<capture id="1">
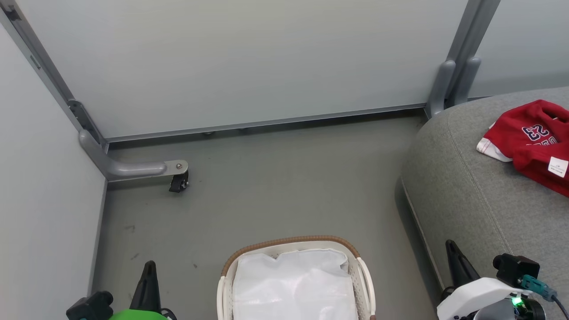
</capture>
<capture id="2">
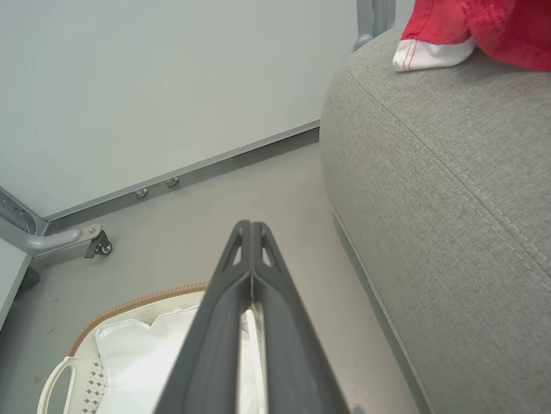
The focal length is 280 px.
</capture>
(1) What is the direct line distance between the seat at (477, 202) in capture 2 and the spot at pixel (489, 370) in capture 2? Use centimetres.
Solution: 11
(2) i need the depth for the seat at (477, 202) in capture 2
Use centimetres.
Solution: 19
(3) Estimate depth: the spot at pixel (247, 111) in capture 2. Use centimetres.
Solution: 66
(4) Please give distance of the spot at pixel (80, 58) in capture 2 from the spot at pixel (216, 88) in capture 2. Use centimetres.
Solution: 27
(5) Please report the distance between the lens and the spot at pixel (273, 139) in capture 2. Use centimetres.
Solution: 73
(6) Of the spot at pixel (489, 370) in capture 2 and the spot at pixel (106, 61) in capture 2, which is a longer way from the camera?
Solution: spot at pixel (106, 61) in capture 2
